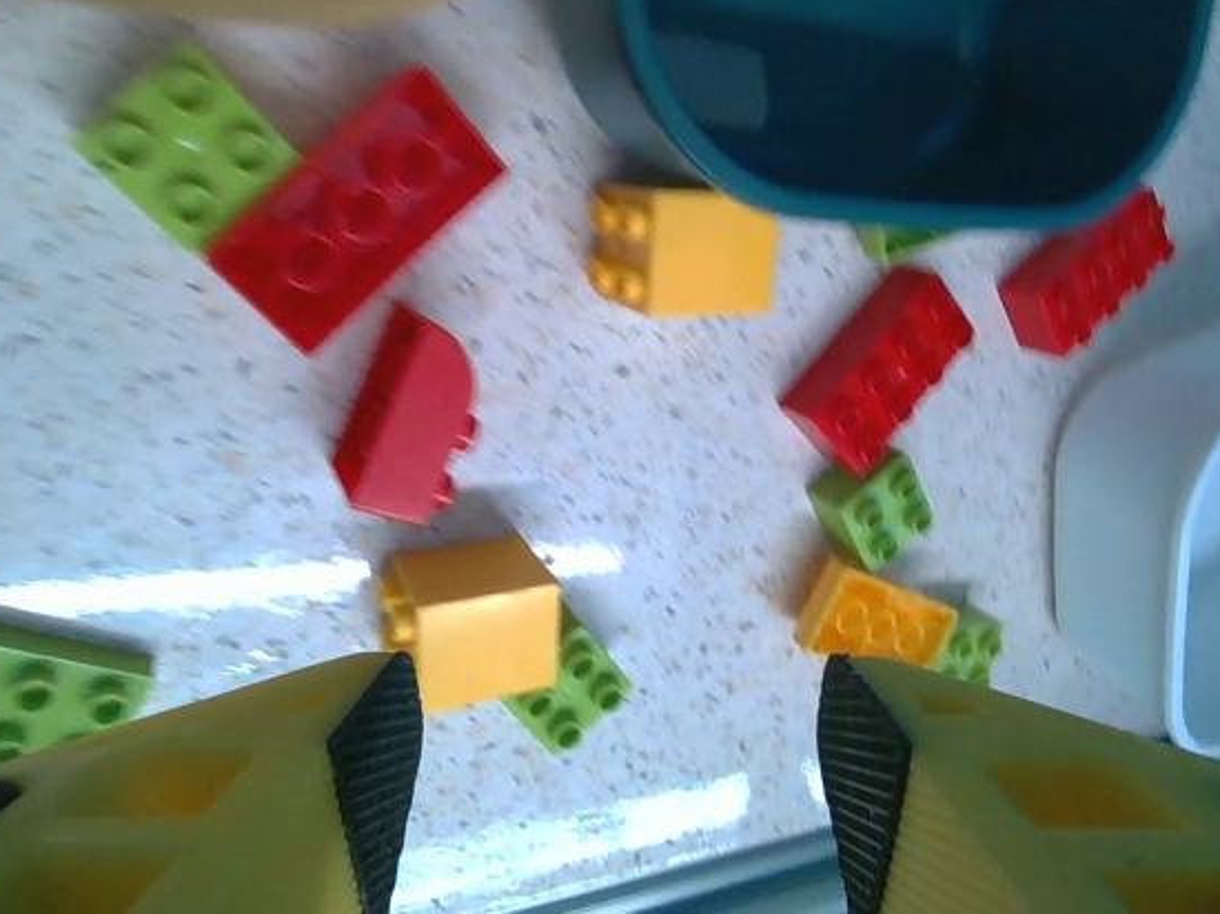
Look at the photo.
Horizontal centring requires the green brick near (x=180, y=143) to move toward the right.
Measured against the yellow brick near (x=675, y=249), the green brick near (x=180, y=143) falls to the left in the image.
